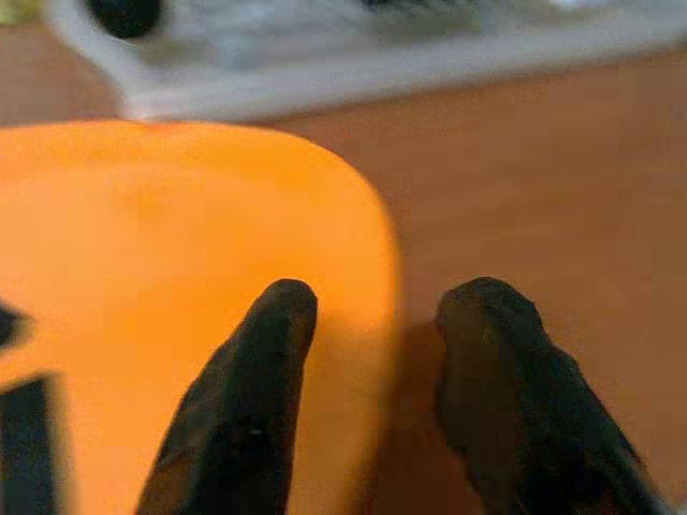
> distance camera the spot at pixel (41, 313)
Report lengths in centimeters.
Approximately 14.1 centimeters
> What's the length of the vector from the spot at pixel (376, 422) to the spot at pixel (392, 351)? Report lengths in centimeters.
Approximately 2.3 centimeters
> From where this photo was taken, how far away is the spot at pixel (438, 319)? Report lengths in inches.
Approximately 4.2 inches
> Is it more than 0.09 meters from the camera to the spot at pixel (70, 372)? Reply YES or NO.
YES
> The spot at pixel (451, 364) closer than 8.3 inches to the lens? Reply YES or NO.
YES
